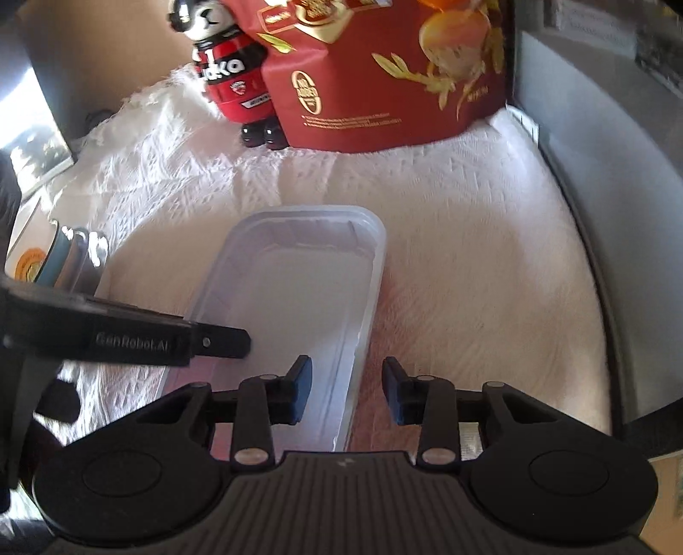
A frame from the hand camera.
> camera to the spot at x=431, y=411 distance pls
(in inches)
2.9
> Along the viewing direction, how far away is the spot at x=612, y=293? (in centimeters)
12.9
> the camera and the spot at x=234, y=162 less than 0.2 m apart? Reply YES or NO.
NO
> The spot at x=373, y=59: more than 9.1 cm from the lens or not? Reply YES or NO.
YES
